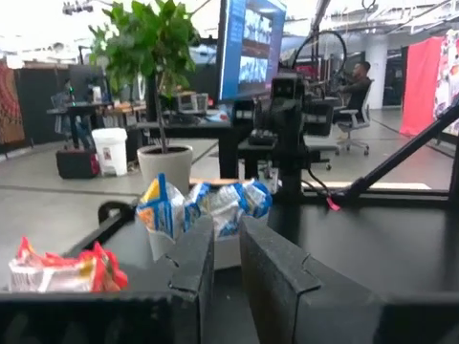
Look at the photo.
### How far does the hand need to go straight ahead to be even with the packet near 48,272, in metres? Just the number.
0.159

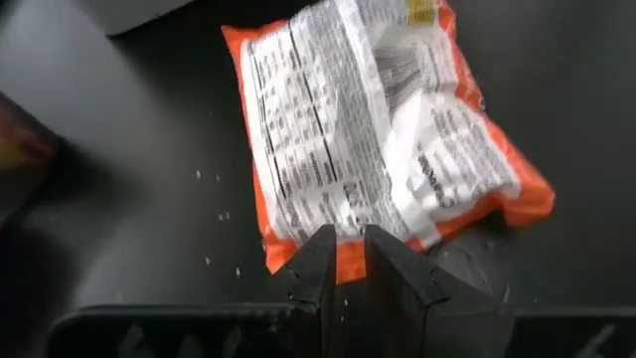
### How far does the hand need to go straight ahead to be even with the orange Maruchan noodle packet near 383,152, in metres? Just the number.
0.023

